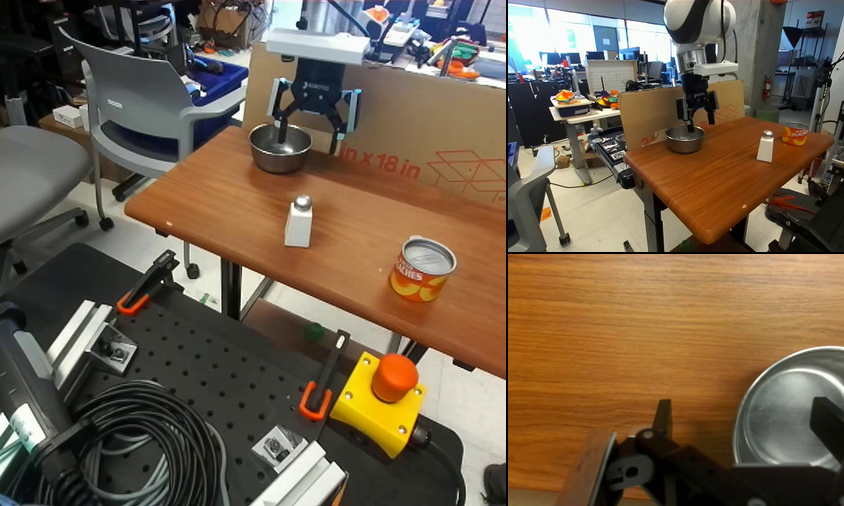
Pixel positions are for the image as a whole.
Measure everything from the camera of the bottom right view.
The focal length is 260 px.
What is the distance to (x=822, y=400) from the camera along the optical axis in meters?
0.149

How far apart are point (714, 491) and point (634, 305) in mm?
178

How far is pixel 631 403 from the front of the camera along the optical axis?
23.2cm

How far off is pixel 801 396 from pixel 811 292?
86 mm

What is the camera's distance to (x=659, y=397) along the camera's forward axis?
228 mm

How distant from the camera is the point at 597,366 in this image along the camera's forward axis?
23.2 centimetres

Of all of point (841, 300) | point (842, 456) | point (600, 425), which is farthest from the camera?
point (600, 425)

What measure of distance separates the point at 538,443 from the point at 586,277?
0.509 ft

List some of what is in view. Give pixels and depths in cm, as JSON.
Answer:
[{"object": "bowl", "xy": [784, 412], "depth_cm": 21.5}]

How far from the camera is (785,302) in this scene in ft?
0.672

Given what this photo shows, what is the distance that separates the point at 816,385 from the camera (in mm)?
208

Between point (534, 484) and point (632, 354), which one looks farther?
point (534, 484)

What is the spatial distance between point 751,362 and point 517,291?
209 millimetres

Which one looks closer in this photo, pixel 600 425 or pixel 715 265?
pixel 715 265

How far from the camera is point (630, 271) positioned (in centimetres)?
21.7

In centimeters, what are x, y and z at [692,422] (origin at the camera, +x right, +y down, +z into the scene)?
(1.5, 3.7, 22.7)

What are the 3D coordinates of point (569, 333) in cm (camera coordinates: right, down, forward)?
(-9.1, -4.0, 23.1)

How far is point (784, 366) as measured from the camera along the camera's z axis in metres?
0.201
